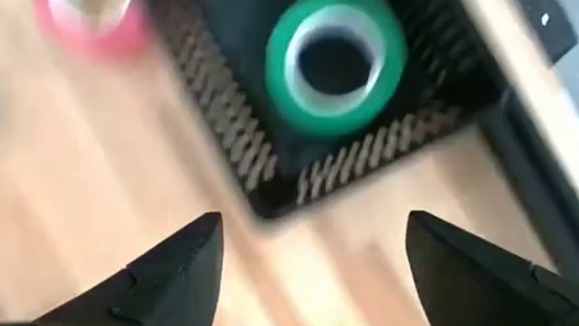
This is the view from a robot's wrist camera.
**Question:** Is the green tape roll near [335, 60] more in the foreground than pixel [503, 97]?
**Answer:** No.

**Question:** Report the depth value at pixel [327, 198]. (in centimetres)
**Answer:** Approx. 17.6cm.

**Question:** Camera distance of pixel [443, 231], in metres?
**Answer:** Approx. 0.092m.

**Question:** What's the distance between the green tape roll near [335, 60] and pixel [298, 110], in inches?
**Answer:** Approx. 1.2in.

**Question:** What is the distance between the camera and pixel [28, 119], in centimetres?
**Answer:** Approx. 23.9cm.

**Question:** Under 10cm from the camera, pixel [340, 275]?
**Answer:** No.

